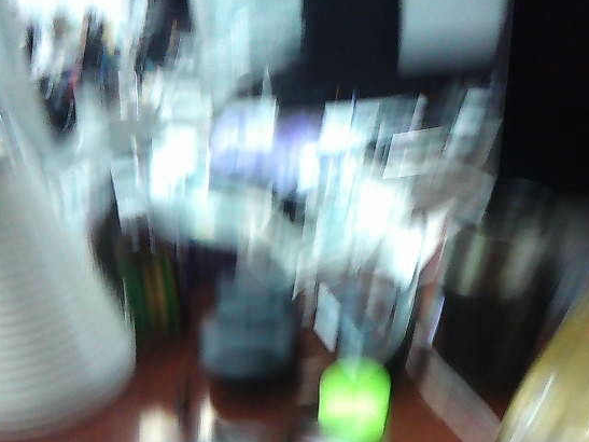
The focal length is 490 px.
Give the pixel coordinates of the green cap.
(352, 404)
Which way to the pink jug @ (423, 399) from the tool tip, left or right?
I can't see the pink jug here.
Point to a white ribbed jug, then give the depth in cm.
(38, 332), 45 cm
